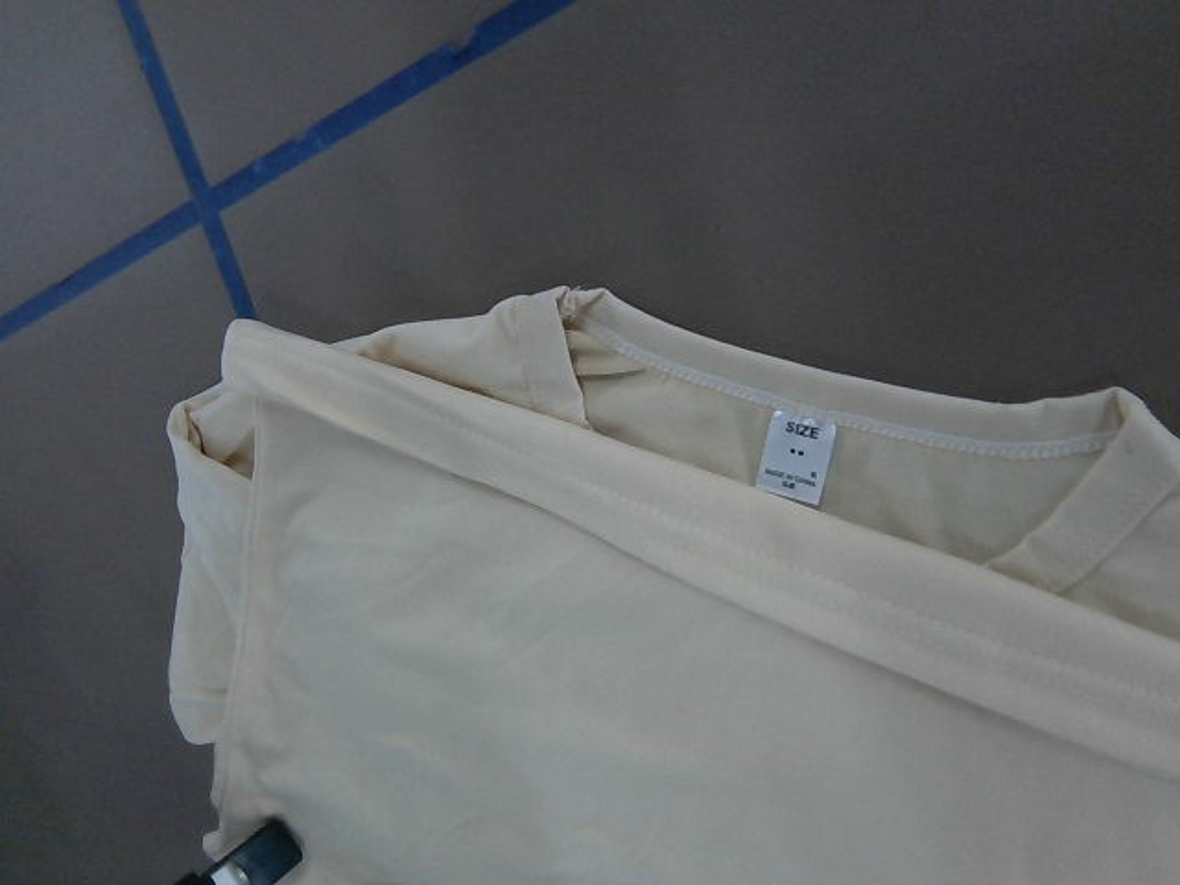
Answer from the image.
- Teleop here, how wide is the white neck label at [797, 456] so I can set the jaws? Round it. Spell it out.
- Two centimetres
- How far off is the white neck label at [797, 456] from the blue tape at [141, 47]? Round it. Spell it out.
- Thirty centimetres
